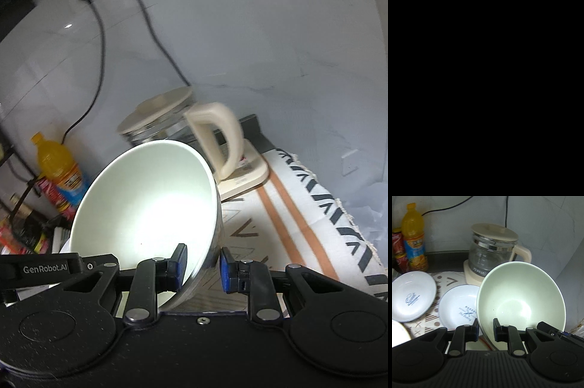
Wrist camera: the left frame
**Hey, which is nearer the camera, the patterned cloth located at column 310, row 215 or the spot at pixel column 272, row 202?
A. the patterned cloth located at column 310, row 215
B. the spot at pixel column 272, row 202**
A. the patterned cloth located at column 310, row 215

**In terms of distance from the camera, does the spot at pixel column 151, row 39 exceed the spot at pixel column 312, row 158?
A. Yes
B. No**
B. No

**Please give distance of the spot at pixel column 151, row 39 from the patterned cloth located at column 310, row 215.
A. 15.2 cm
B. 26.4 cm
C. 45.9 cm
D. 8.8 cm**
C. 45.9 cm

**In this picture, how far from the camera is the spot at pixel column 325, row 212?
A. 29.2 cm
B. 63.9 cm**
A. 29.2 cm

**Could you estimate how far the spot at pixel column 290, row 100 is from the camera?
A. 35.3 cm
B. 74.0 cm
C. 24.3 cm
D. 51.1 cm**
D. 51.1 cm

